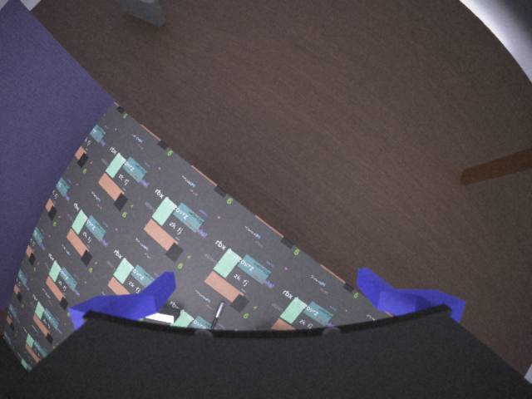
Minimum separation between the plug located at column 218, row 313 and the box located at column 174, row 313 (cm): 6
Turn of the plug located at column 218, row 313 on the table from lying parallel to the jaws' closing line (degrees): 67
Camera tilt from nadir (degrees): 7
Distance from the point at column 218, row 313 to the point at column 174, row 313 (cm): 8
